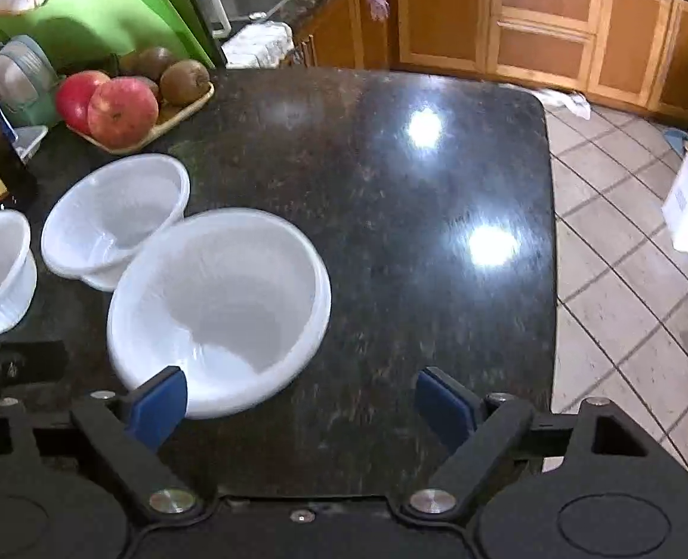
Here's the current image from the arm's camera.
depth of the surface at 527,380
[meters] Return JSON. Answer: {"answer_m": 0.25}
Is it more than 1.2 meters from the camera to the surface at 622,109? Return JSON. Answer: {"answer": true}
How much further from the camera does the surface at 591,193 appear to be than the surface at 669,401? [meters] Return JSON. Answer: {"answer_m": 0.57}
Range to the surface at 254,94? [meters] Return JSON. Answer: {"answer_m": 0.48}
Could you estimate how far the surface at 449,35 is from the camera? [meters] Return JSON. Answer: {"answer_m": 2.10}
